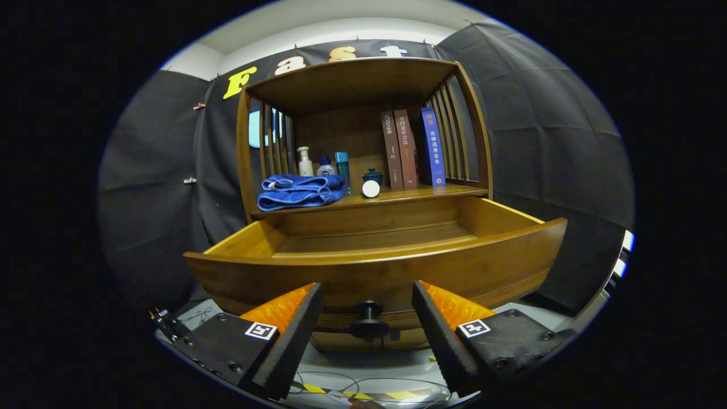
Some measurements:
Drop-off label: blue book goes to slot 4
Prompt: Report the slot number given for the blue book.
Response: The blue book goes to slot 4.

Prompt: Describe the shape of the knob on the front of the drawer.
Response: The knob is round.

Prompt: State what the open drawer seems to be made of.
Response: Wood

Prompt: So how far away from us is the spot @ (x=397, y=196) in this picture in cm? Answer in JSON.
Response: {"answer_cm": 37.5}

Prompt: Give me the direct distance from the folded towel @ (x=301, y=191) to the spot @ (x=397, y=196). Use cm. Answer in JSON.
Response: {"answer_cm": 19.7}

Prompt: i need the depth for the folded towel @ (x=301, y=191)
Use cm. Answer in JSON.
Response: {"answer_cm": 35.8}

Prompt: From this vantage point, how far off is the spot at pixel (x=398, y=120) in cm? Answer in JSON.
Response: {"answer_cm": 47.1}

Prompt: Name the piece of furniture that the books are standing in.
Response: A cabinet with an open shelf

